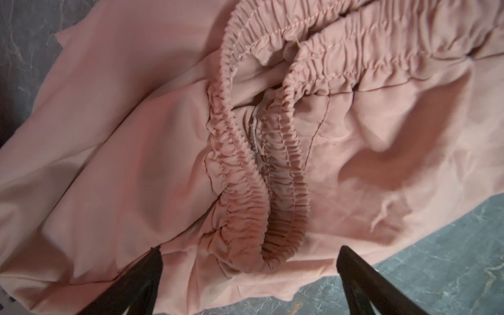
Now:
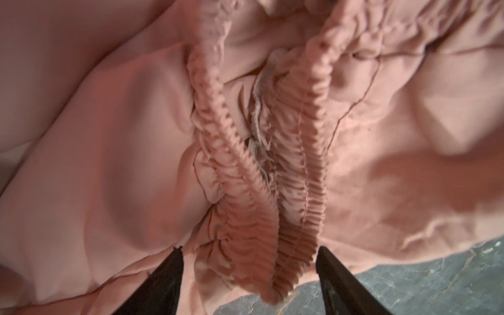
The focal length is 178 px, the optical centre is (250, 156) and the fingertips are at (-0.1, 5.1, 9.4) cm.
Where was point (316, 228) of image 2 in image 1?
[304, 219]
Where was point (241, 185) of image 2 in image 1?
[239, 171]
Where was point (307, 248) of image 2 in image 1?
[297, 237]
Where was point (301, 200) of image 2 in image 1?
[290, 196]
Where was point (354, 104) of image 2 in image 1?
[320, 124]
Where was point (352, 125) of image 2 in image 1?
[322, 141]
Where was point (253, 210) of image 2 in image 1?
[249, 195]
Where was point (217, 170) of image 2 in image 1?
[222, 163]
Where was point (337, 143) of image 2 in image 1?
[313, 155]
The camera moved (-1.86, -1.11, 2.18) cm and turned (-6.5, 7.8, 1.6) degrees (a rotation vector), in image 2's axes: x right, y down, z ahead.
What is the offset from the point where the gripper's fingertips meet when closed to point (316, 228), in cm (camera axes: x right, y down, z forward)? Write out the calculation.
Same point in image 1: (304, 219)
Lens distortion: small
Without the rotation = (304, 219) rotated by (6.5, -7.8, -1.6) degrees = (278, 194)
Disparity in x = 278 - 316 = -38 px
Pixels from centre = 278 - 250 = 28 px
Depth = (focal length * move right - pixels from centre * move ahead) / disparity = (178 * (-1.86) - 28 * 2.18) / (-38) = (-331.08 - 61.04) / (-38) = -392.12 / (-38) = 10.3 cm
Right of the camera: about 3.9 cm
Down from the camera: about 3.9 cm
From the fingertips = (right, down, depth) - fingertips = (3.9, 3.9, 10.3) - (-0.1, 5.1, 9.4) = (4.0, -1.2, 0.9) cm
Between the fingers? maybe
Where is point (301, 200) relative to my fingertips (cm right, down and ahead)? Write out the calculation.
Same point in image 1: (290, 196)
Lens distortion: small
Without the rotation = (290, 196) rotated by (6.5, -7.8, -1.6) degrees = (265, 174)
Disparity in x = 265 - 301 = -36 px
Pixels from centre = 265 - 250 = 15 px
Depth = (focal length * move right - pixels from centre * move ahead) / disparity = (178 * (-1.86) - 15 * 2.18) / (-36) = (-331.08 - 32.7) / (-36) = -363.78 / (-36) = 10.1 cm
Right of the camera = (x - centre x) * depth / focal length = (301 - 250) * 10.1 / 178 = 2.9 cm
Down from the camera = (y - centre y) * depth / focal length = (200 - 156) * 10.1 / 178 = 2.5 cm
From the fingertips = (right, down, depth) - fingertips = (2.9, 2.5, 10.1) - (-0.1, 5.1, 9.4) = (3.0, -2.6, 0.7) cm
Between the fingers? no
